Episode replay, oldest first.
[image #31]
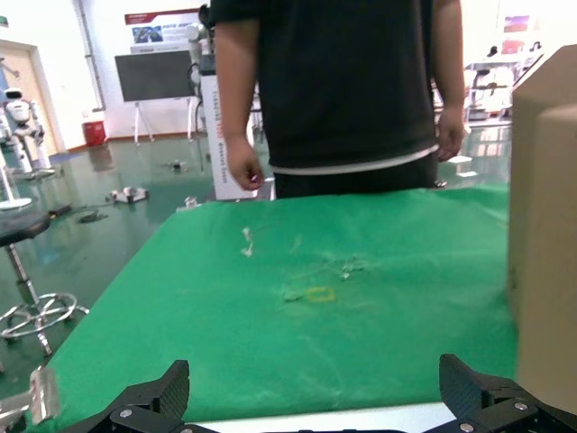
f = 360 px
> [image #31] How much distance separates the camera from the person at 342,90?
29.7 in
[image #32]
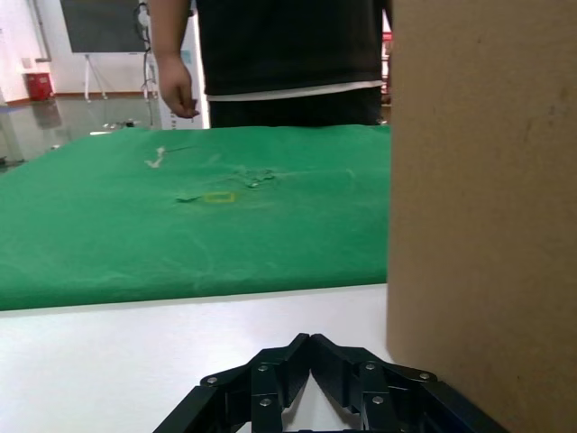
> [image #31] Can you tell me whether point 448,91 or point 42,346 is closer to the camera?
point 448,91
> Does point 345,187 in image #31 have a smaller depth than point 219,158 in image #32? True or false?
false
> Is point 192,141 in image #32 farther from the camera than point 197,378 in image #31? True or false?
true
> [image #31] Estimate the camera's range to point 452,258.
21.1 in
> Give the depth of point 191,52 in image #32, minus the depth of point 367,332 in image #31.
70.9 in
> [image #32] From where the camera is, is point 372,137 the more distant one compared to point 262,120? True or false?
false
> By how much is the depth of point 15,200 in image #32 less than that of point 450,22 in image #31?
17.7 in
